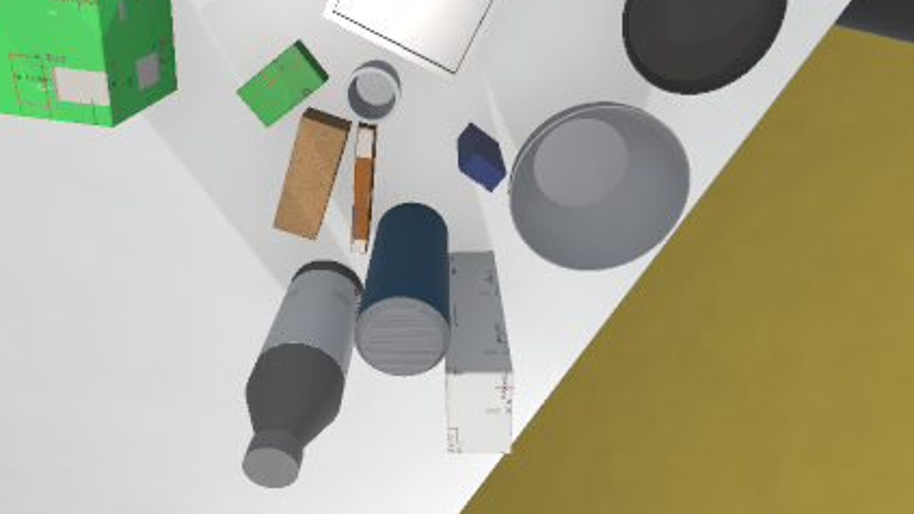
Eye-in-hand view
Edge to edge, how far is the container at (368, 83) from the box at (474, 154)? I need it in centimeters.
4.8

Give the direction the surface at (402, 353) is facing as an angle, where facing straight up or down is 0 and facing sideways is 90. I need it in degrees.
0

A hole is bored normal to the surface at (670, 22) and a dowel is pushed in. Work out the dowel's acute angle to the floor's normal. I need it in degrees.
0

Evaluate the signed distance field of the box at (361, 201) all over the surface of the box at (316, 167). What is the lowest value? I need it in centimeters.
0.6

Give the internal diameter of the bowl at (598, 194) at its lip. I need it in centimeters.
10.7

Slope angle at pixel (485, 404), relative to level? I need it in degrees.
0

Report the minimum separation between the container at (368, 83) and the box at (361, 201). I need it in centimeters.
0.7

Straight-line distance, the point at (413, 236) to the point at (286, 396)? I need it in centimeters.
12.3

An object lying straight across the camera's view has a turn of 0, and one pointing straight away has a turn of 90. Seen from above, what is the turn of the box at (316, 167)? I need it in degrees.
69

